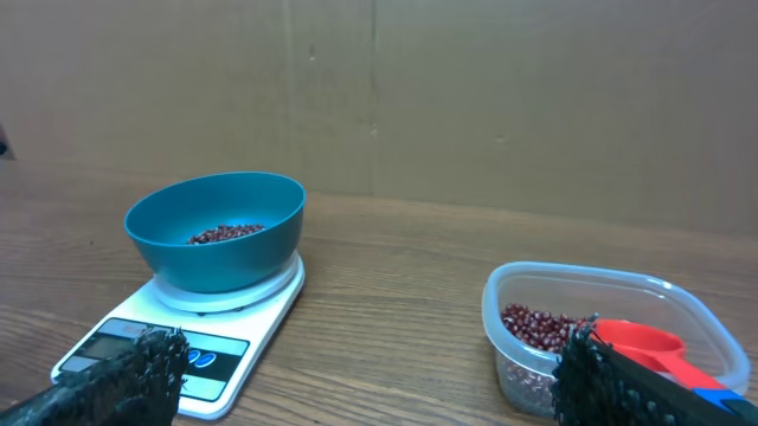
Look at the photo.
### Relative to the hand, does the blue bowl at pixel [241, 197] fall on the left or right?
left

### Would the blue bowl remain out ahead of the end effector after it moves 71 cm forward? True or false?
false

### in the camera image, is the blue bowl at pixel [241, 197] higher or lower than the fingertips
higher

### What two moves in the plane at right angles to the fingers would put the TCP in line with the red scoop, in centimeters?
18.1 cm to the right, then 11.2 cm down

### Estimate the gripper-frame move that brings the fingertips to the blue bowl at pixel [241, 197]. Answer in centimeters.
16.2 cm to the left, then 10.3 cm down, then 34.9 cm forward

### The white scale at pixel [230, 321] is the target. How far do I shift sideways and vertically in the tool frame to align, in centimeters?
13.0 cm to the left, then 15.9 cm down

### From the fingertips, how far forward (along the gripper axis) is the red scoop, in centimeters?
around 10.6 cm

